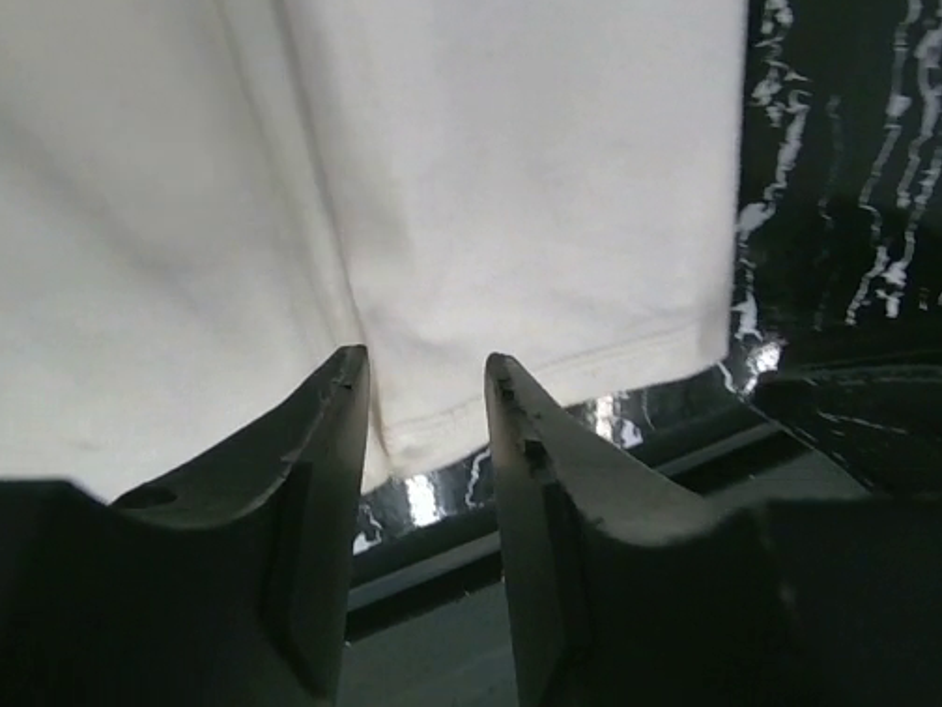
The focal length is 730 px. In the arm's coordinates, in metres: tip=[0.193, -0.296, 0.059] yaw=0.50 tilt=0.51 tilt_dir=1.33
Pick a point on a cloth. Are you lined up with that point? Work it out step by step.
Cloth: at (215, 101)
Going straight down, the gripper lands at: (364, 268)
Gap right in the picture ≈ -0.032 m
Gap up in the picture ≈ 0.046 m
Picture right, in the arm's axes = (cos(yaw), sin(yaw)) = (cos(0.50), sin(0.50)) = (0.878, 0.479)
Picture up, in the arm's axes = (-sin(yaw), cos(yaw)) = (-0.479, 0.878)
Move = gap right · picture right + gap up · picture up = -0.032 · (0.878, 0.479) + 0.046 · (-0.479, 0.878) = (-0.050, 0.025) m
New position = tip + move = (0.193, -0.296) + (-0.050, 0.025) = (0.143, -0.271) m
Distance to move = √((-0.050)² + 0.025²) = 0.056 m
Lined up (within 0.02 m)? 0.056 ≥ 0.02, so no
